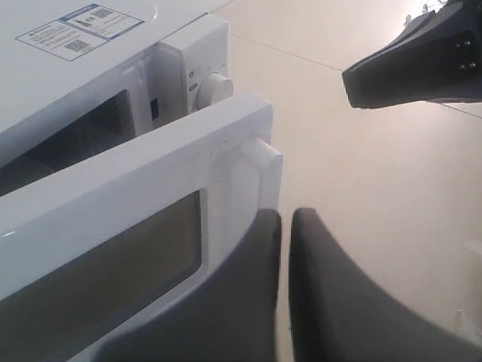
Is it a move to the right to line the TCP up with the microwave at (140, 170)? Write 1 for yes and 0 for no.
Answer: 0
Is the microwave at (140, 170) beyond where the jaws end up after a 30 centimeters advance along their pointing direction? Write 1 for yes and 0 for no.
Answer: 0
